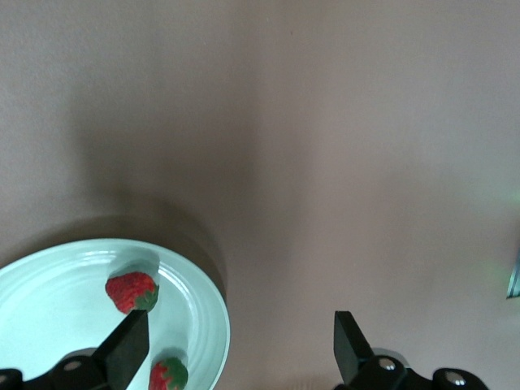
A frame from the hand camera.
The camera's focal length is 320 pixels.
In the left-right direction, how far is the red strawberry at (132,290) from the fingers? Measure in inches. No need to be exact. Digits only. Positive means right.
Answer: -3
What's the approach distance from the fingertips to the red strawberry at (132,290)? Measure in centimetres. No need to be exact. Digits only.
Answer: 6
